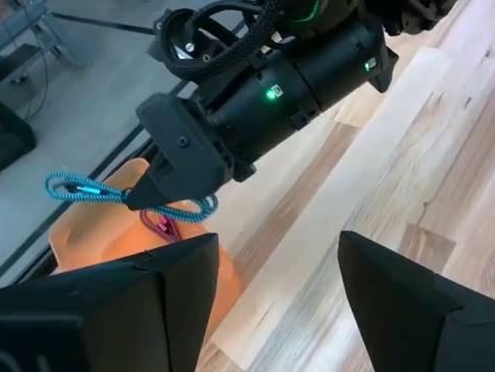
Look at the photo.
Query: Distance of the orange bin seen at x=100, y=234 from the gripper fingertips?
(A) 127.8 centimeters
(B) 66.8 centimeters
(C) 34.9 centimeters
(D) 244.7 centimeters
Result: (C)
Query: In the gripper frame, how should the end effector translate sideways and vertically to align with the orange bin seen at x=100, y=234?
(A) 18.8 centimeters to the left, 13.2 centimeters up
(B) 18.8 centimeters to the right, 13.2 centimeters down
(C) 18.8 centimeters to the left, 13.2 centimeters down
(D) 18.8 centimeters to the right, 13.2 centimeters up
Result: (C)
